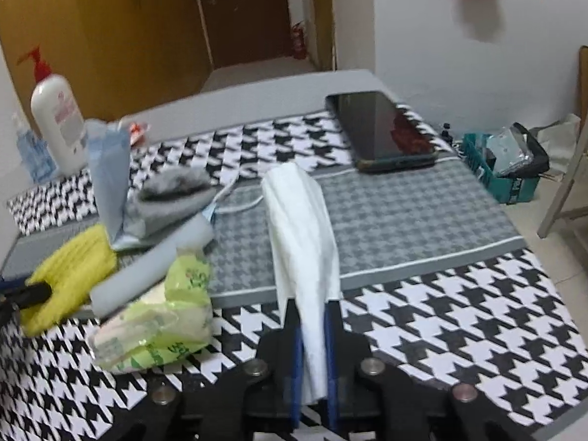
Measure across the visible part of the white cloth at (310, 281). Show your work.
Actual size ≈ 2.7 cm
Edge pixels: (276, 286), (339, 277)
Size in the image = √((339 - 276)² + (286 - 277)²) = 64 px
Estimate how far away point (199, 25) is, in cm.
273.9
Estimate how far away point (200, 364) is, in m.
0.150
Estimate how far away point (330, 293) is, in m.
0.112
